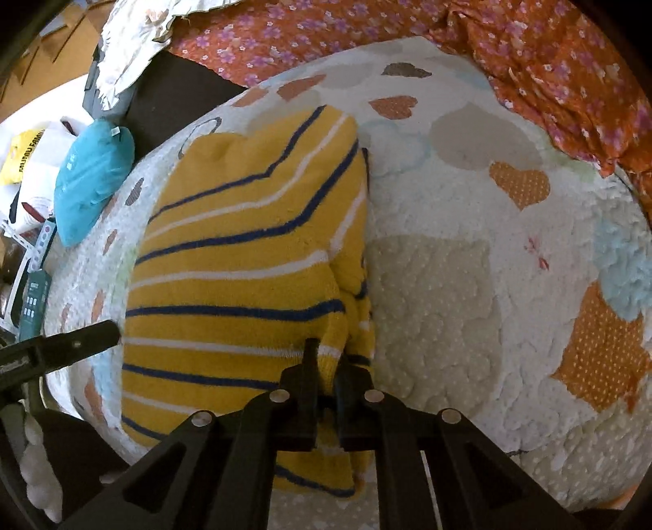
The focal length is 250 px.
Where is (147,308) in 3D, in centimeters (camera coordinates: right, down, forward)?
(-12.3, 1.9, 14.4)

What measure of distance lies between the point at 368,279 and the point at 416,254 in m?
0.04

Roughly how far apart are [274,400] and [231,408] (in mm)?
55

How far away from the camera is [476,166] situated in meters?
0.17

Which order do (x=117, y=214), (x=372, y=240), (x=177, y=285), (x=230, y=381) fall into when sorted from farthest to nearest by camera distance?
(x=117, y=214) → (x=372, y=240) → (x=177, y=285) → (x=230, y=381)

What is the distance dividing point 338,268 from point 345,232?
2.2 centimetres

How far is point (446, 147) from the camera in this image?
0.19m

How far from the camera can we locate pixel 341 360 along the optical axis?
10.5cm

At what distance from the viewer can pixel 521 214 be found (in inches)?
5.34

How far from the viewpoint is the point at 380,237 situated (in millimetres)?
173

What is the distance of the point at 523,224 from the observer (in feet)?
0.43

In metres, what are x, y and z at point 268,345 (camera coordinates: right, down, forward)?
(-0.027, 0.032, 0.120)

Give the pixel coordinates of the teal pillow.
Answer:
(92, 179)

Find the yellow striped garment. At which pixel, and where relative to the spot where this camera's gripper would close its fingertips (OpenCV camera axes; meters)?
(244,264), offset (-0.044, -0.045, 0.004)

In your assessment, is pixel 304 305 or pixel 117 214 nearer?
pixel 304 305

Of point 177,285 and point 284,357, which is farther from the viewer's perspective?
point 177,285

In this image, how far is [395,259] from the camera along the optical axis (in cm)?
16.1

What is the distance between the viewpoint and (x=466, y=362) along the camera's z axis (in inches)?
4.59

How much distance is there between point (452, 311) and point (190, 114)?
68.8 cm
